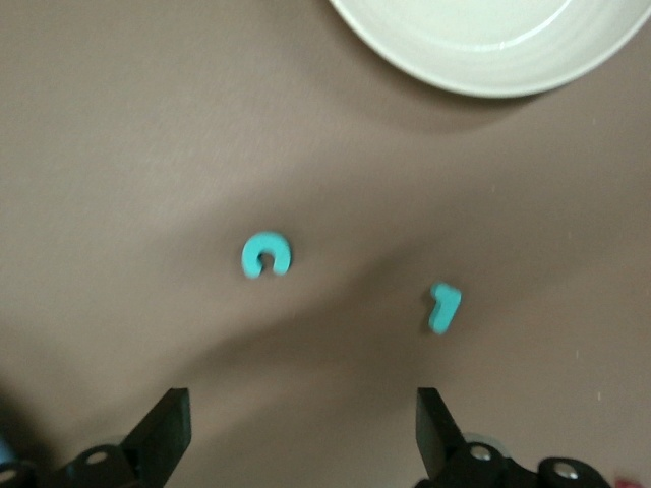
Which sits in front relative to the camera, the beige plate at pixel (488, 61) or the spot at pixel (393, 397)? the beige plate at pixel (488, 61)
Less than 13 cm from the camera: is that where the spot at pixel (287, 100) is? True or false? false
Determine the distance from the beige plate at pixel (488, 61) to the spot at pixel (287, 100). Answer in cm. 10.6 cm
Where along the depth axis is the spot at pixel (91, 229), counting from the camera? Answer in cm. 19.6 cm
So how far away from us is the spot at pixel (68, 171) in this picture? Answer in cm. 19.1 cm
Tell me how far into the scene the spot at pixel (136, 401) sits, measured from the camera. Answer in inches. 8.3 in
